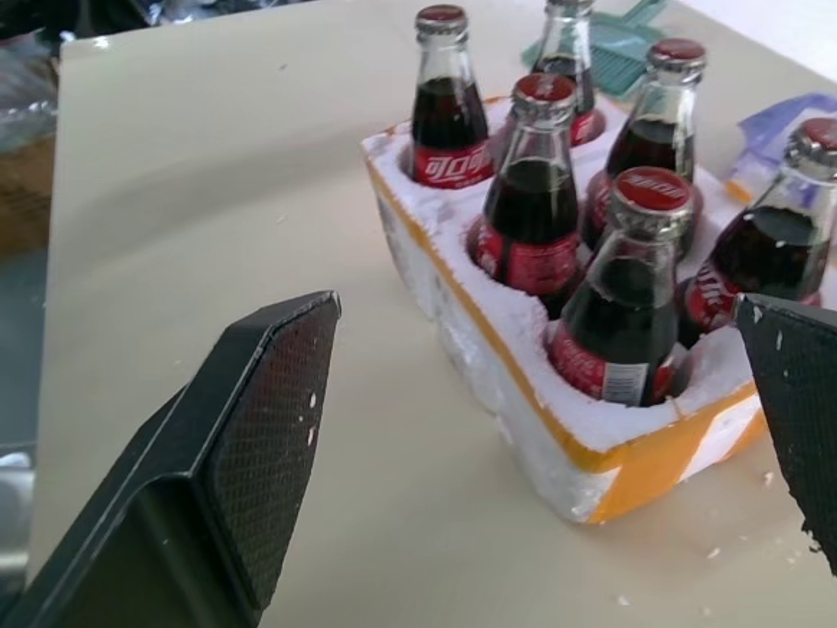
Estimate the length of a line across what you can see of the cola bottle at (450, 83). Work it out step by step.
True span ~ 9.5 cm
Edges: (450, 6), (450, 187)
Span in pixels = 187 - 6 = 181 px
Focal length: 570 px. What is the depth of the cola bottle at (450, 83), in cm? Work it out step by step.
Distance from the camera = focal length * true span / span in pixels = 570 * 9.5 / 181 = 29.9 cm
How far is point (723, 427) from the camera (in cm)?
25.8
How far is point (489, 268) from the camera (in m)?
0.285
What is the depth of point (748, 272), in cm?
24.3
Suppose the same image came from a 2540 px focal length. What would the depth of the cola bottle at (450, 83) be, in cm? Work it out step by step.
Distance from the camera = focal length * true span / span in pixels = 2540 * 9.5 / 181 = 133.3 cm
